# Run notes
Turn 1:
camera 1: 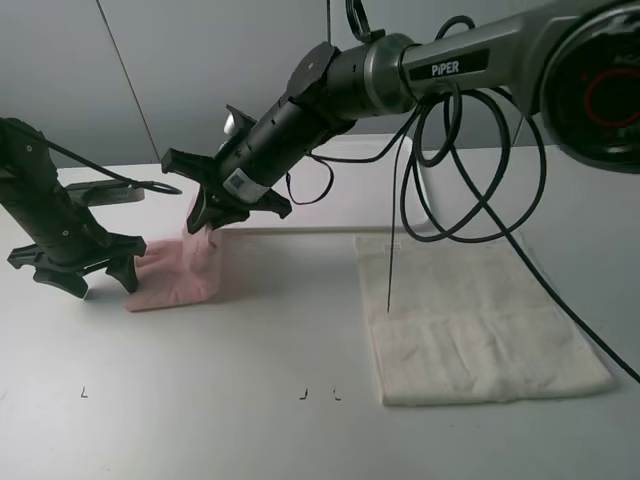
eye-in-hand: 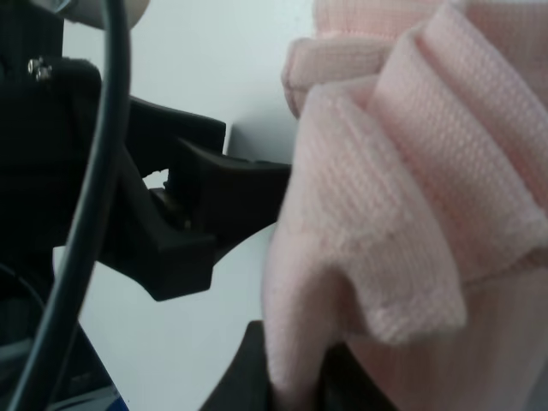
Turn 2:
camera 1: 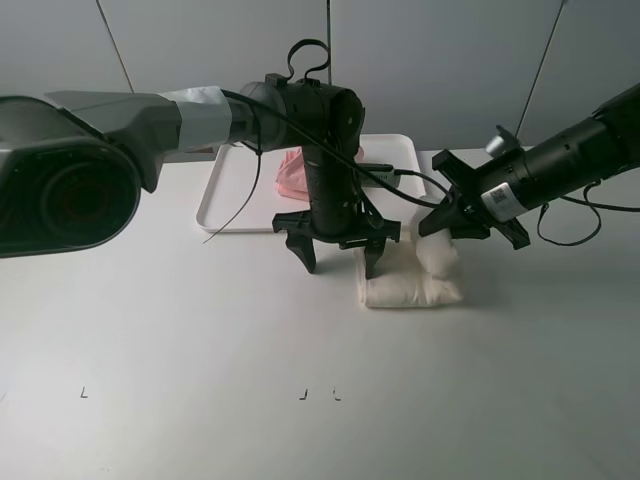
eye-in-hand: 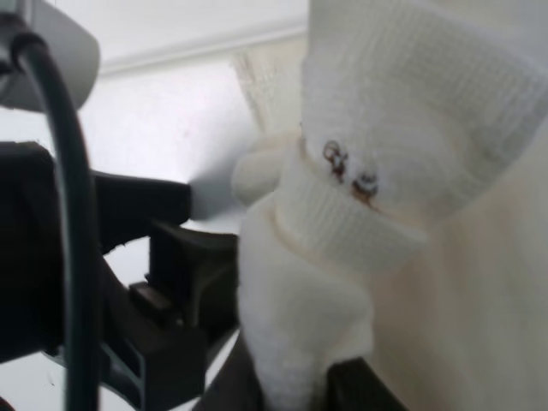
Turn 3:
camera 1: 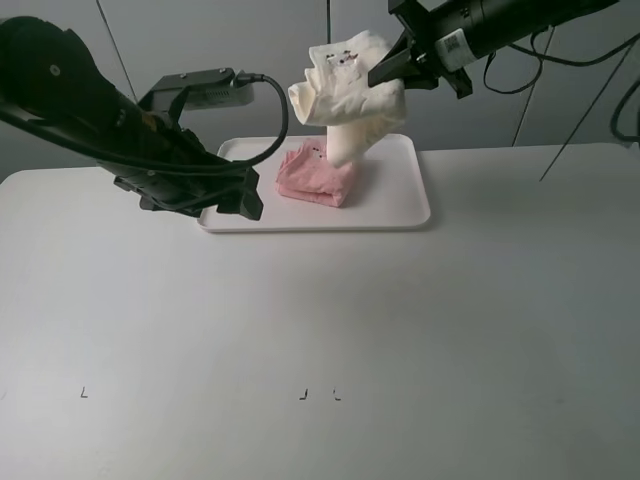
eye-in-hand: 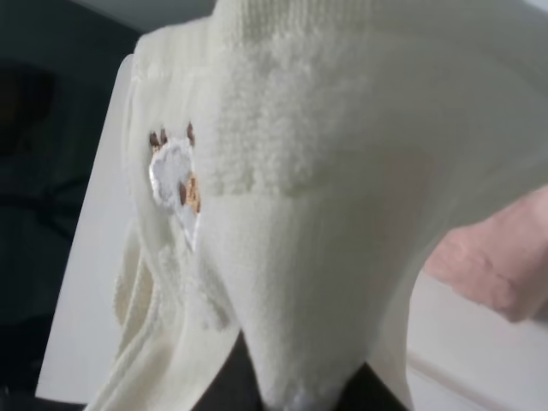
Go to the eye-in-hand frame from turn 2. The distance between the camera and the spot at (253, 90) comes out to 0.213 m.
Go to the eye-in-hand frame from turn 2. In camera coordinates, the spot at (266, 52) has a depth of 0.203 m.
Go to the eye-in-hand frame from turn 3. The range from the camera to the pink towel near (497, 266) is 0.289 m.
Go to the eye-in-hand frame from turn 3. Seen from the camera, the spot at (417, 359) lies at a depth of 0.317 m.
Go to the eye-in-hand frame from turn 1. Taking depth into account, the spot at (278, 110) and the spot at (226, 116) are 0.043 m apart.
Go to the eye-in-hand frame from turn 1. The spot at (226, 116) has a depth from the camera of 0.273 m.
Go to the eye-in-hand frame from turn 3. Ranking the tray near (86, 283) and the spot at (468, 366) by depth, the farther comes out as the tray near (86, 283).
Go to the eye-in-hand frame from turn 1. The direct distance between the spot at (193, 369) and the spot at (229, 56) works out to 0.199 m.
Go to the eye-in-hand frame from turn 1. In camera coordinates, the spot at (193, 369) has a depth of 0.339 m.
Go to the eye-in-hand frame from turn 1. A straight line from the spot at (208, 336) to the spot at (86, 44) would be 0.244 m long.
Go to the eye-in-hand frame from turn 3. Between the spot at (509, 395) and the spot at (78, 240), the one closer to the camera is the spot at (509, 395).
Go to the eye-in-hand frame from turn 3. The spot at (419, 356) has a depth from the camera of 0.316 m.
